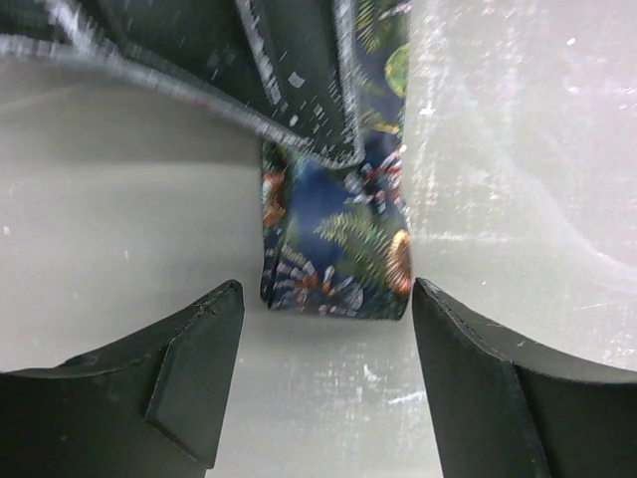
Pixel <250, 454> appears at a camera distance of 6.8 inches.
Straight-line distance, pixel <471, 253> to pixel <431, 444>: 3.5 inches.
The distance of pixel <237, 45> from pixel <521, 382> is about 4.0 inches.
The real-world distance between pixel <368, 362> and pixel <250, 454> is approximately 2.7 inches.
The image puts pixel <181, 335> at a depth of 3.6 inches.
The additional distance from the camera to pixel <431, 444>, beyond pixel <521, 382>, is 4.3 inches.
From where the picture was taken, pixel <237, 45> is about 4.0 inches away.
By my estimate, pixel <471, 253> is 6.2 inches from the camera.
